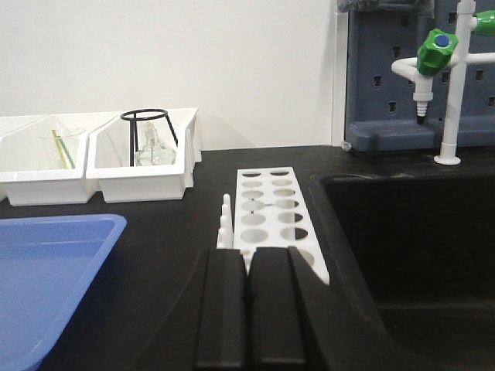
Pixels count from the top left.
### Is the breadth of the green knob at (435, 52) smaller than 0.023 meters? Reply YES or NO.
NO

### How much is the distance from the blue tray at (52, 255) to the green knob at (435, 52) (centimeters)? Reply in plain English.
Straight-line distance, the blue tray at (52, 255) to the green knob at (435, 52): 54.5 centimeters.

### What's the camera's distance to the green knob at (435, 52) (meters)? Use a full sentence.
The distance from the camera to the green knob at (435, 52) is 0.472 meters.

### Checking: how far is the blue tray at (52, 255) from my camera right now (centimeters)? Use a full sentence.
The camera is separated from the blue tray at (52, 255) by 49.5 centimeters.

